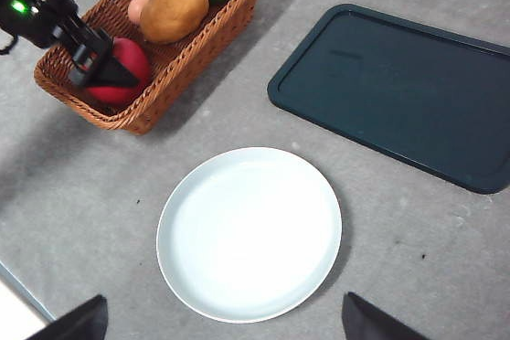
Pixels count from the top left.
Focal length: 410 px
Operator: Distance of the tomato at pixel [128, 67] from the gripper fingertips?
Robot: About 422mm straight-line.
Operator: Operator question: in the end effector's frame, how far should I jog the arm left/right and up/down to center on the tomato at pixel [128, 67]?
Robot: Move the gripper 112mm left and 51mm up.
